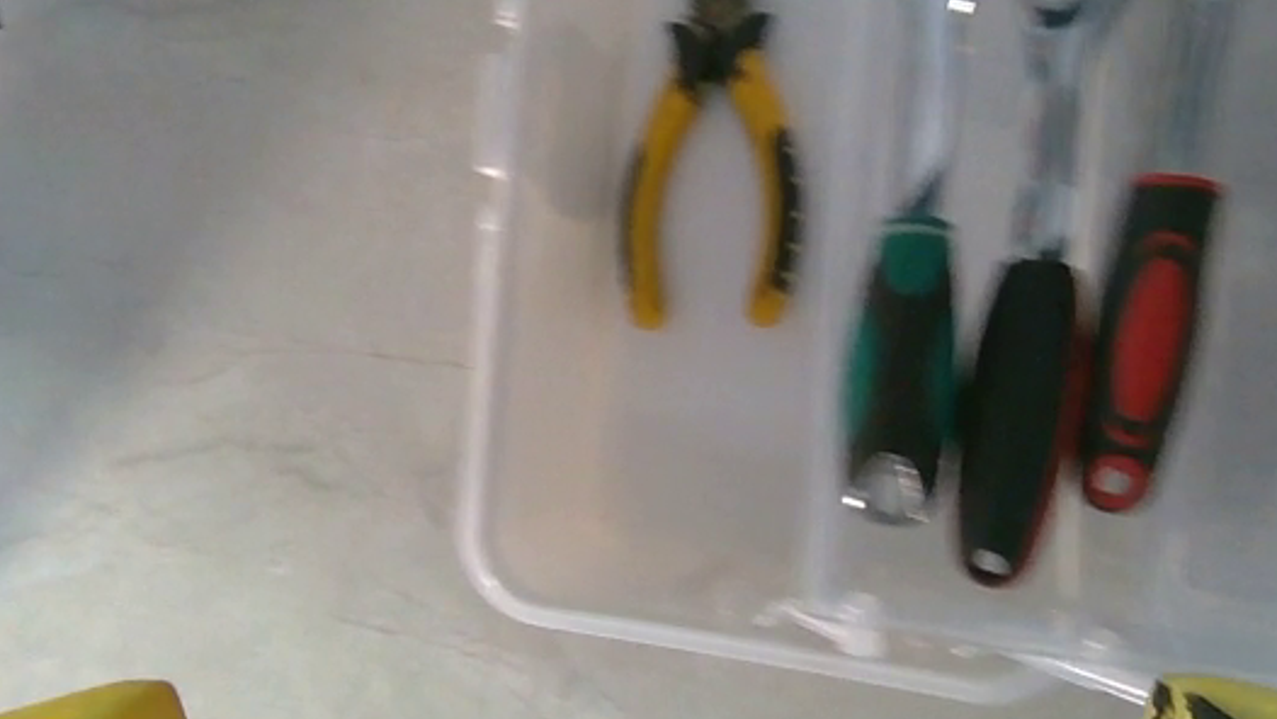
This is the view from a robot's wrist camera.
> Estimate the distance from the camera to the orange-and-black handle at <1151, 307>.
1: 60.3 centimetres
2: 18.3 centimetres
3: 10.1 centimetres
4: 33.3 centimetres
2
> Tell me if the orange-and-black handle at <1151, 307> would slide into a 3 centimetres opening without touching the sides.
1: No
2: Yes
2
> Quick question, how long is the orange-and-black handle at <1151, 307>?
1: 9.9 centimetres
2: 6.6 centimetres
2
